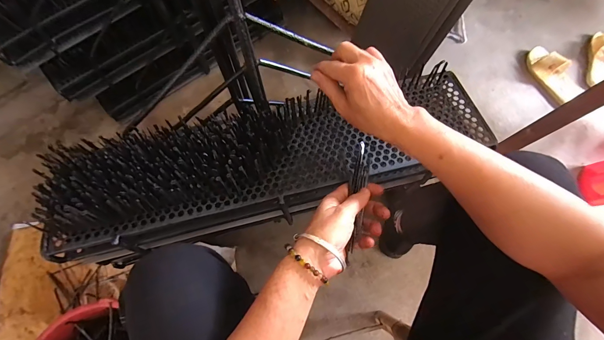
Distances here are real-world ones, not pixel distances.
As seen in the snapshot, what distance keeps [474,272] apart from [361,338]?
1.422 ft

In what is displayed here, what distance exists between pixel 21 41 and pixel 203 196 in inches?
22.00

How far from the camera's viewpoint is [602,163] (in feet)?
2.72

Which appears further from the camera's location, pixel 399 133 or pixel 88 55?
pixel 88 55

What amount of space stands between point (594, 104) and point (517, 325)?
1.514 ft

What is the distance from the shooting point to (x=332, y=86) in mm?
339

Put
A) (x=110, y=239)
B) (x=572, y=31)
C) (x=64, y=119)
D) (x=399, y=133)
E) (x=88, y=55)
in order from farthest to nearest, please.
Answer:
(x=572, y=31)
(x=64, y=119)
(x=88, y=55)
(x=110, y=239)
(x=399, y=133)

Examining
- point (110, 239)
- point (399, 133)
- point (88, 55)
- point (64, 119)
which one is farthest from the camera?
point (64, 119)

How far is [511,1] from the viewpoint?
1.04m

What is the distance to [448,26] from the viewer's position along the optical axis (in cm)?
53.5

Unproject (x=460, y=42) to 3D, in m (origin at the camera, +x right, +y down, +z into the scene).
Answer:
(0.553, -0.445, 0.988)

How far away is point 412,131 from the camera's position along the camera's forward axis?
0.987 ft

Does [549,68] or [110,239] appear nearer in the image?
[110,239]

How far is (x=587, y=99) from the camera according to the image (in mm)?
536

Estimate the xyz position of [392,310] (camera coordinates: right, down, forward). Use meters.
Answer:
(0.233, 0.362, 0.729)

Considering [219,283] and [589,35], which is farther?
[589,35]

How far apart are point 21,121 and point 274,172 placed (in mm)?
935

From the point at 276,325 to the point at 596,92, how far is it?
0.68 meters

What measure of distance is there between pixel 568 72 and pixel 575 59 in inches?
3.83

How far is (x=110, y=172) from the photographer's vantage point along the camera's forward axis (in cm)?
34.4

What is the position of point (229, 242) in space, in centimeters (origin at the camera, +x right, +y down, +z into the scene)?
(-19.1, 19.1, 74.3)

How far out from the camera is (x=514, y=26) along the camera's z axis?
100.5cm

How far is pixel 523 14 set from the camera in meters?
1.01
